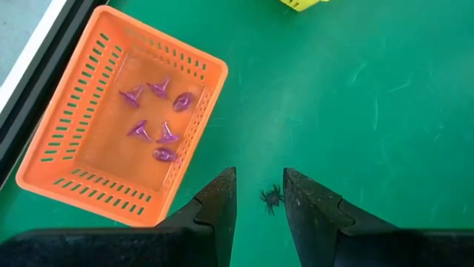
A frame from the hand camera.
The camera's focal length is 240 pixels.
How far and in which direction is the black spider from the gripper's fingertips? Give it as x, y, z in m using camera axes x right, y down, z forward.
(0.027, 0.050, 0.157)
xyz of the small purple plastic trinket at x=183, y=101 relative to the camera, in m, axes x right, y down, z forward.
(-0.057, -0.035, 0.244)
